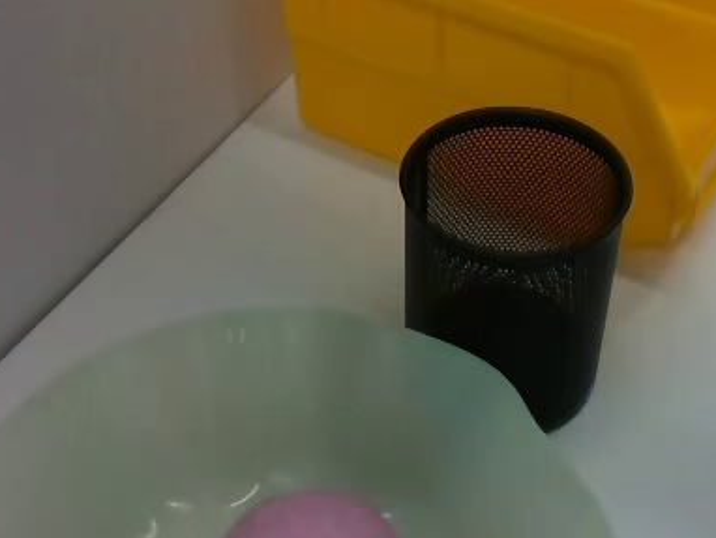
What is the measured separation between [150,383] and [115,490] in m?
0.04

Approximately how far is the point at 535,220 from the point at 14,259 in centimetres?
21.5

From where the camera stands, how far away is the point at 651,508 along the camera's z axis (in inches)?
16.92

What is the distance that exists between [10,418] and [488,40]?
9.46 inches

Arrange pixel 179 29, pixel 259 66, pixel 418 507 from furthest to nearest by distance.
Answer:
pixel 259 66 > pixel 179 29 > pixel 418 507

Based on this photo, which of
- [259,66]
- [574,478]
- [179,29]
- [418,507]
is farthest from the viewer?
[259,66]

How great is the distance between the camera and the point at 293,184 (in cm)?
56.8

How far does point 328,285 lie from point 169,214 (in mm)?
92

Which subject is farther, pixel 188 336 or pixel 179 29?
pixel 179 29

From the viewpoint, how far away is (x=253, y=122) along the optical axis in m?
0.60

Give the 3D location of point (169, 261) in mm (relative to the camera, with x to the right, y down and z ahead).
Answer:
(-87, -4, 533)

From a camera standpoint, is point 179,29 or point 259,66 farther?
point 259,66

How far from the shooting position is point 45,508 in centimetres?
39.7

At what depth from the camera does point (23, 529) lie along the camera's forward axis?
39.0 centimetres

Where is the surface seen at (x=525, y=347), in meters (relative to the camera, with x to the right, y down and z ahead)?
(0.062, 0.029, 0.418)

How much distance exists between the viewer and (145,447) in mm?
421

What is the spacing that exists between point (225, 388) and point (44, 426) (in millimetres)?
66

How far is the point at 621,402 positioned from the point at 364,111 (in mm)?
192

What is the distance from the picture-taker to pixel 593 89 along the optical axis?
46.1 cm

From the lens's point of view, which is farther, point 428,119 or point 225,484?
point 428,119

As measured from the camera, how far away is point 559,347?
423mm

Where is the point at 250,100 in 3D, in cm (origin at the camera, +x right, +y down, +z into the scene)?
(-5.7, -8.9, 60.4)

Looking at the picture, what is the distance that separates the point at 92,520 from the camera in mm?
410
